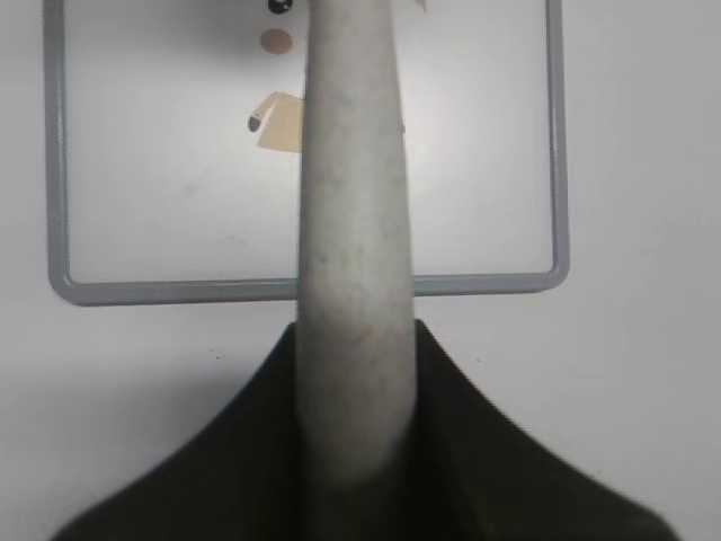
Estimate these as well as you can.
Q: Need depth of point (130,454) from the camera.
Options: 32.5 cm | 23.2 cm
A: 23.2 cm
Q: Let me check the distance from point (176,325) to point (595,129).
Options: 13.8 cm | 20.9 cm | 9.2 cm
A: 20.9 cm
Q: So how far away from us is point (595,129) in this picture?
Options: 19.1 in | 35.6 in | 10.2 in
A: 10.2 in
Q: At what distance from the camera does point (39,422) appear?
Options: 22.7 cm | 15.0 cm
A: 22.7 cm
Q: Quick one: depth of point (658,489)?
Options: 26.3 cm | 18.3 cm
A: 26.3 cm
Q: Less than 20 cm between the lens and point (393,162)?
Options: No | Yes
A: Yes
